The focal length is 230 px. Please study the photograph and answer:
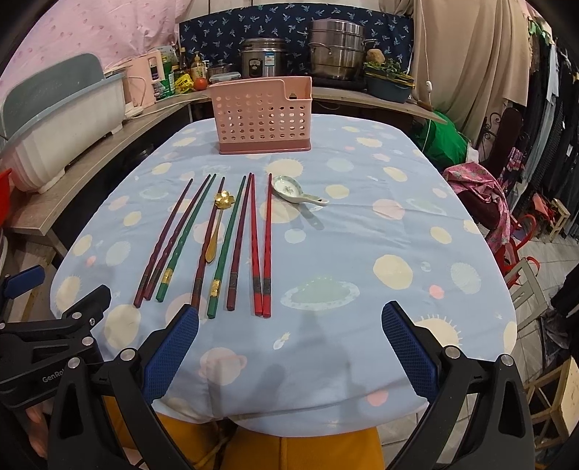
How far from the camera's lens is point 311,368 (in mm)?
161

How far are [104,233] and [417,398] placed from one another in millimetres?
460

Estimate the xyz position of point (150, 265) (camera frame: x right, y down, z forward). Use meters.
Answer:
(-0.166, 0.035, 0.234)

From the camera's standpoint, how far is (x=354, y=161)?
39.5 cm

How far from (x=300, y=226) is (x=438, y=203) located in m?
0.24

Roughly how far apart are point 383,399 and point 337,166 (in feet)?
1.16

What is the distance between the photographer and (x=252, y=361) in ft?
0.54

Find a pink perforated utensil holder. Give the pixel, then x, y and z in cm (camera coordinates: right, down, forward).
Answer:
[262, 115], at (-5.0, -22.1, 37.4)

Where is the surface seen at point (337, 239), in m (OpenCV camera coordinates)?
(0.056, 0.005, 0.261)

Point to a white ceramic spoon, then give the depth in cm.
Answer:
(295, 191), 32.2 cm

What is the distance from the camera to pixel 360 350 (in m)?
0.17

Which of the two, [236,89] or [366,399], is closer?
[366,399]

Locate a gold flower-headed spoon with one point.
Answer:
(216, 224)

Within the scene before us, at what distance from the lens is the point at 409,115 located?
0.83m

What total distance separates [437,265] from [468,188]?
98.9cm

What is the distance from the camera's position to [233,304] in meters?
0.20

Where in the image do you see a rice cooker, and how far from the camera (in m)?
[262, 58], 0.858 m

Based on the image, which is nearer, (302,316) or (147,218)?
(302,316)

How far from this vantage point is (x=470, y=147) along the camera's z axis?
91.8 cm

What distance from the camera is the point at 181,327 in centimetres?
8.8

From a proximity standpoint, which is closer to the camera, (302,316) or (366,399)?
(366,399)
